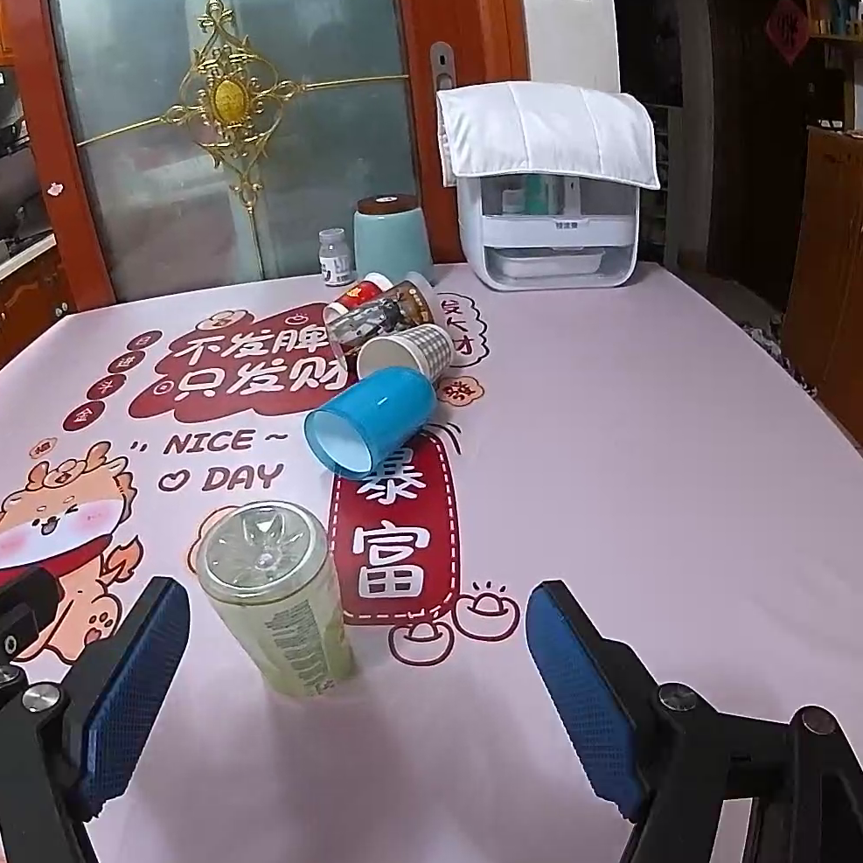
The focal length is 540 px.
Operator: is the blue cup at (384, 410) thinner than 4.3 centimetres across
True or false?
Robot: false
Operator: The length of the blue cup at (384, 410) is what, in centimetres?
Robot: Approximately 11 centimetres.
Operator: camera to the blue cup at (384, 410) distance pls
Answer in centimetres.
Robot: The depth is 43 centimetres.
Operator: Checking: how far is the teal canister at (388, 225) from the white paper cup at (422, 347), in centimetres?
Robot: Looks like 29 centimetres.
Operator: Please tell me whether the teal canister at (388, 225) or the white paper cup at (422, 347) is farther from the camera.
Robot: Looks like the teal canister.
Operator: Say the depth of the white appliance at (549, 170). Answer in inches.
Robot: About 23 inches.
